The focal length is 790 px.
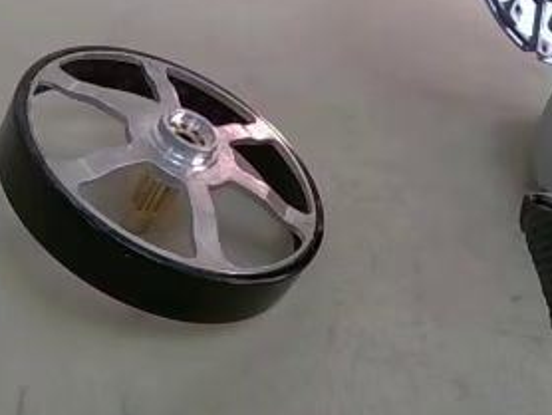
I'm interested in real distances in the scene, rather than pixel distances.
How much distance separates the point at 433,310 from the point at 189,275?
0.076 meters

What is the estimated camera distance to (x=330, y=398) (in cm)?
17.7

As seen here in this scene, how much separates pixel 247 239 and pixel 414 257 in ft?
0.173

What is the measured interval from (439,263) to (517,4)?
0.085 meters

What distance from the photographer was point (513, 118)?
292mm

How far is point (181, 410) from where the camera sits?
16.3cm

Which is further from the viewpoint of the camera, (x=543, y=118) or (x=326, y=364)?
(x=543, y=118)

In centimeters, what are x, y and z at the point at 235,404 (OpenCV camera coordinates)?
(-0.9, 4.2, 16.8)

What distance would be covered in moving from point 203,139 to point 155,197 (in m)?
0.020

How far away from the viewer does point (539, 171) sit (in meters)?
0.253

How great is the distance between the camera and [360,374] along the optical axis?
18.4 cm

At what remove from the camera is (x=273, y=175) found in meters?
0.211

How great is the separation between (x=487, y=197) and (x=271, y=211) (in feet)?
0.304

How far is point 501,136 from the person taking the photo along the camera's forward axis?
28.2 centimetres

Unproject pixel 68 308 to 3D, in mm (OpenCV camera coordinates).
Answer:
(-47, 23, 175)

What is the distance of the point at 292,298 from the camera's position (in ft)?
0.646

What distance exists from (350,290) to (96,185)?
74 mm

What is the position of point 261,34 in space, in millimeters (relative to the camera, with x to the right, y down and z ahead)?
(-6, -65, 292)

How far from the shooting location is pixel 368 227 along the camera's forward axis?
0.227 metres

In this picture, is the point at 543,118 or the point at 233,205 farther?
the point at 543,118
